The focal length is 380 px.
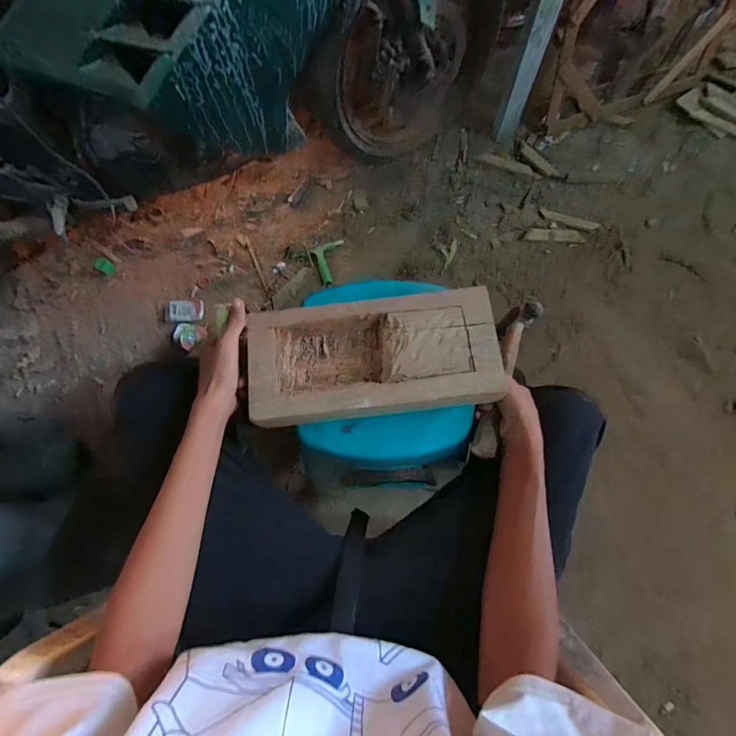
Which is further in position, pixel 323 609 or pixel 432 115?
pixel 432 115

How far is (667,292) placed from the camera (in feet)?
3.387

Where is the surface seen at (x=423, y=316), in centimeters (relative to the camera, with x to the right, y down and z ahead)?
(6.6, -6.1, 45.3)

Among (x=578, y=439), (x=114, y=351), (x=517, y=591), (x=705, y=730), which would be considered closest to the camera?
(x=517, y=591)

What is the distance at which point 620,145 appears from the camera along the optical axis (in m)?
1.161

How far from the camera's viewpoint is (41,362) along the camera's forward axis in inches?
41.16

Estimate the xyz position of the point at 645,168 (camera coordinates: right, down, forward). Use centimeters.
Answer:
(83.1, -59.6, 113.7)

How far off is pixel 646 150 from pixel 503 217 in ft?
1.666

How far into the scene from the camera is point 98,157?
0.796m

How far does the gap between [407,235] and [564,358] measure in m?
0.547

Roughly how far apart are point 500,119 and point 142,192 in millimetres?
1022

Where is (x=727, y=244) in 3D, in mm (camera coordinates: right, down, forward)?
(1060, -363, 1119)

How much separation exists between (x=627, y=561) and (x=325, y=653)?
2.749 feet

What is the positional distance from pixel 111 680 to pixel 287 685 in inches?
4.85

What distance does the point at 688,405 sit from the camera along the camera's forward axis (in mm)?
884

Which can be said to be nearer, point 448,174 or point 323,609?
point 323,609

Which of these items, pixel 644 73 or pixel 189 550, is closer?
pixel 189 550

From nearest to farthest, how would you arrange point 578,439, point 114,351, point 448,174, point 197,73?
point 578,439
point 197,73
point 114,351
point 448,174

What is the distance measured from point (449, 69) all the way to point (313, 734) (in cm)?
132.5

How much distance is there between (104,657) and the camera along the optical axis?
0.295 m

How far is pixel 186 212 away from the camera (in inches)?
45.25

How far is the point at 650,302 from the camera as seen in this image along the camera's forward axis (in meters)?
1.022

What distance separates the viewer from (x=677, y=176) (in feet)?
3.763
